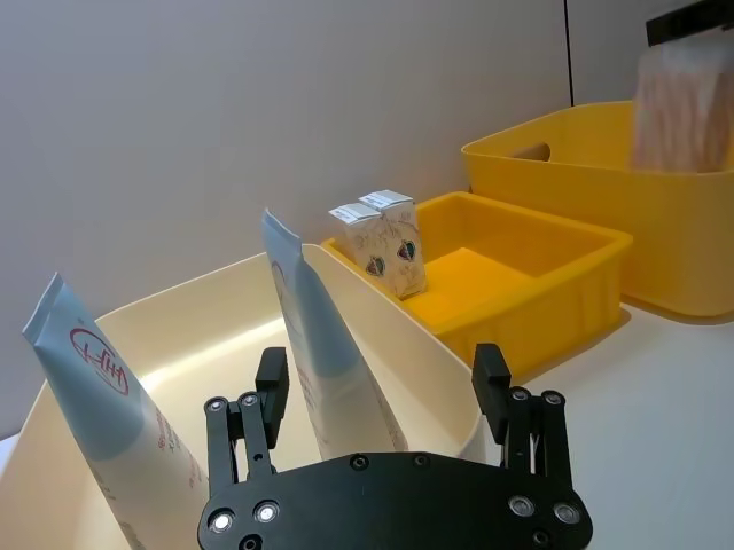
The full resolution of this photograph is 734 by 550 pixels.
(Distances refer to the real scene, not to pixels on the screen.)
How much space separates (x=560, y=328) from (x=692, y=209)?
11.4 cm

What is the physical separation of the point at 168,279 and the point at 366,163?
0.239 metres

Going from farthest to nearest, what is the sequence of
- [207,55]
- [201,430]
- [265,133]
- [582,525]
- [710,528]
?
[265,133] → [207,55] → [201,430] → [710,528] → [582,525]

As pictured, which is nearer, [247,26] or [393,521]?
[393,521]

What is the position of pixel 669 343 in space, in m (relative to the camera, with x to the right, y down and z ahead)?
(0.218, 0.048, 0.322)

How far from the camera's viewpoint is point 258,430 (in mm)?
147

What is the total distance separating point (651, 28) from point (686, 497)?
29.5 centimetres

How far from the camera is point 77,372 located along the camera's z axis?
17.2 cm

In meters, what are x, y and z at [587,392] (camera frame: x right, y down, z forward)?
(0.149, 0.077, 0.301)

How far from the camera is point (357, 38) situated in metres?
0.448

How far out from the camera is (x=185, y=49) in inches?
15.55

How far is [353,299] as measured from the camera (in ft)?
1.287

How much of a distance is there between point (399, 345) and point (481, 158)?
9.71 inches

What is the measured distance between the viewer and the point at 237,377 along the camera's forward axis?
1.388 ft

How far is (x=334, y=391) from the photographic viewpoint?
19.0 cm

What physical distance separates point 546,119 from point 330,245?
0.315 metres

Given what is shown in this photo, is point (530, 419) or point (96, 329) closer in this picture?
point (530, 419)

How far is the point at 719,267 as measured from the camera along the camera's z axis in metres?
0.302

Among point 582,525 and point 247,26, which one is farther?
point 247,26

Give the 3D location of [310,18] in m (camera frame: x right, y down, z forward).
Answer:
(-0.053, -0.246, 0.426)

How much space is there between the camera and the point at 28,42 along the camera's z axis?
35.4cm

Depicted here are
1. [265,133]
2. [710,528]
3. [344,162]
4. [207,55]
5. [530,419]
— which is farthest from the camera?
[344,162]

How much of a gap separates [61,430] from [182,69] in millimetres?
311
